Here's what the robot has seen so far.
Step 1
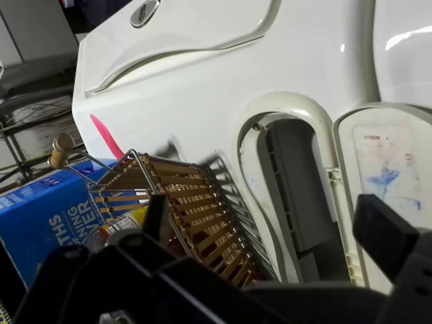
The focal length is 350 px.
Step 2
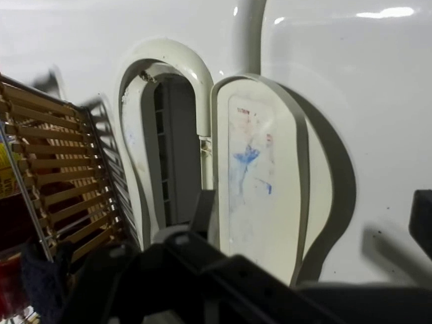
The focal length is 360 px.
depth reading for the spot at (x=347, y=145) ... 22.6 centimetres.
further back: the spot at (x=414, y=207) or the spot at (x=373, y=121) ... The spot at (x=373, y=121).
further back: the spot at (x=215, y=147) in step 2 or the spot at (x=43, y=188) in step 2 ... The spot at (x=43, y=188) in step 2.
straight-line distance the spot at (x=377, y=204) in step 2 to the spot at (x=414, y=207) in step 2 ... 7.3 centimetres.
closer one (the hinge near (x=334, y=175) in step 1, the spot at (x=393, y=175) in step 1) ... The spot at (x=393, y=175) in step 1.
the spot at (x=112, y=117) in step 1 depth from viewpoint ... 64.9 centimetres.
